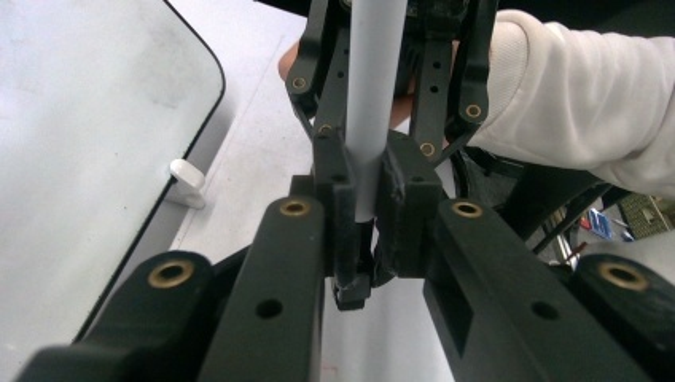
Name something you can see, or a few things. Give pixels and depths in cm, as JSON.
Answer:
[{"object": "white barrel", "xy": [371, 96], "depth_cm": 8.8}, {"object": "small white peg", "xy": [187, 180], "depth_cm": 20.7}]

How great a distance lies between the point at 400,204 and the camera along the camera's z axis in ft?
0.27

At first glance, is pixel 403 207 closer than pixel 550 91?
Yes

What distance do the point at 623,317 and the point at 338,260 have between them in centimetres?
5.5

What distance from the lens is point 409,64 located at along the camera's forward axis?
0.538 feet

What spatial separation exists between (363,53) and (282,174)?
7.89 inches

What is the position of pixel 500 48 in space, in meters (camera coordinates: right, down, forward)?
(0.103, -0.090, 0.217)

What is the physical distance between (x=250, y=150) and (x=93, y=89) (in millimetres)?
117

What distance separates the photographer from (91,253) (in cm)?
15.9

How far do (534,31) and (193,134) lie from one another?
0.23 meters

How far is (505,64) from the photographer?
222mm

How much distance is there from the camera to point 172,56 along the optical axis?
0.23m

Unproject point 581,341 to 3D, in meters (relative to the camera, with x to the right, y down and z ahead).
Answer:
(0.031, 0.019, 0.043)

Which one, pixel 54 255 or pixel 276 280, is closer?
pixel 276 280

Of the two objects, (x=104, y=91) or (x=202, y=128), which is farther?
(x=202, y=128)

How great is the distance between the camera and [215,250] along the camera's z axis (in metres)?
0.22

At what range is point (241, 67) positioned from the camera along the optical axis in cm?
34.4

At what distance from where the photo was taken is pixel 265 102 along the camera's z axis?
1.054 feet
